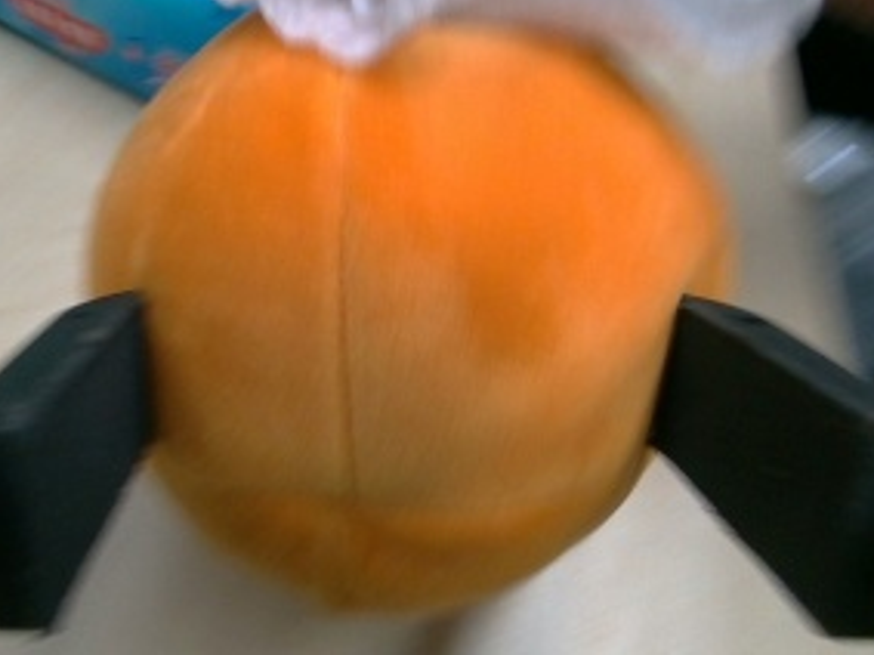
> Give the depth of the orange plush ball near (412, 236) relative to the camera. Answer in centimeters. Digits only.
8.2
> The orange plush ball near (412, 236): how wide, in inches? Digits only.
3.1
